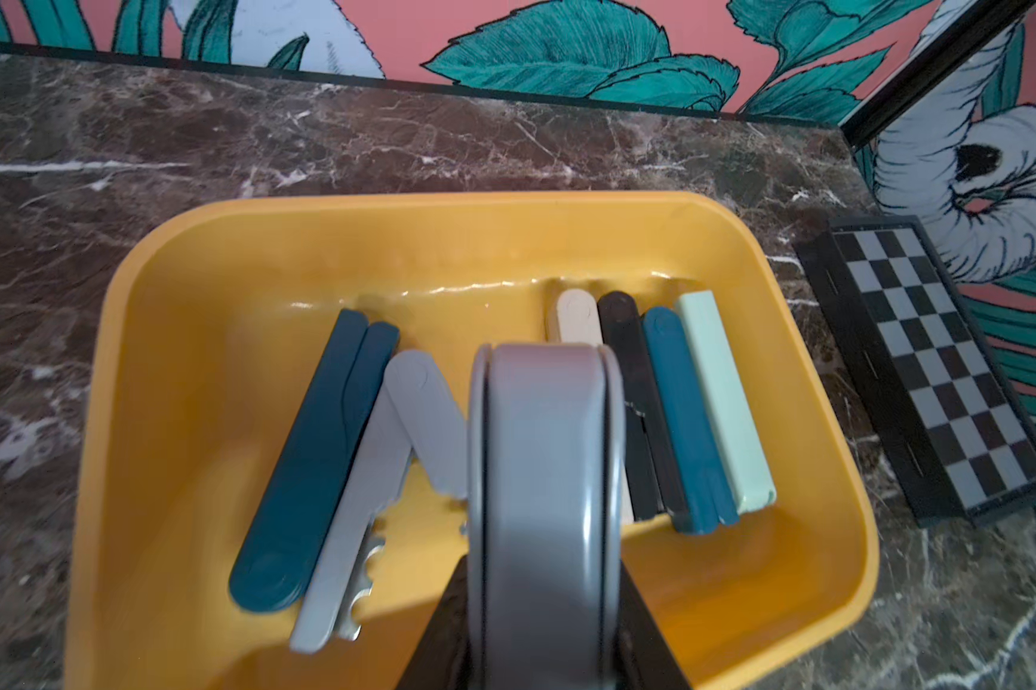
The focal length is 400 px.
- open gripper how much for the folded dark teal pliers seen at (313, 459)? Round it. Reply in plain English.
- Width-wise, the folded dark teal pliers seen at (313, 459) comes in at 3 cm.
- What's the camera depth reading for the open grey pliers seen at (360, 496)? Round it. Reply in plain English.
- The camera sees the open grey pliers seen at (360, 496) at a depth of 20 cm.
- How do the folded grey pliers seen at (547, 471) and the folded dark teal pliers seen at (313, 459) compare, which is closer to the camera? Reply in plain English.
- From the camera's viewpoint, the closer of the folded grey pliers seen at (547, 471) and the folded dark teal pliers seen at (313, 459) is the folded grey pliers.
